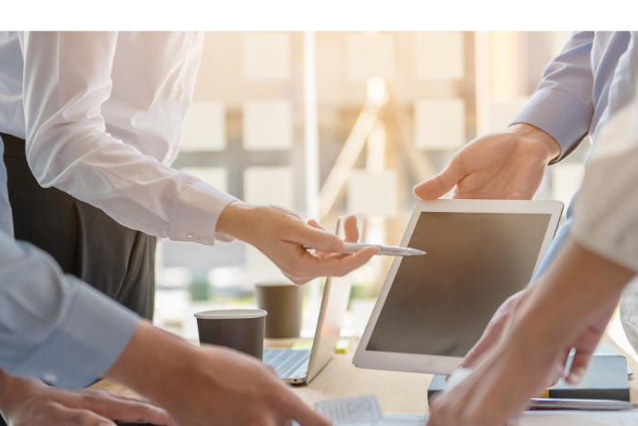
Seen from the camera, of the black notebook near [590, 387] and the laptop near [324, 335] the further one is the laptop.
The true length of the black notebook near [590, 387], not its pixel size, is 19.7 cm.
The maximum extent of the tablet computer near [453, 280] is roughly 25.2 cm.
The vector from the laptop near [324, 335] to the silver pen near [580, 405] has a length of 32.5 cm.
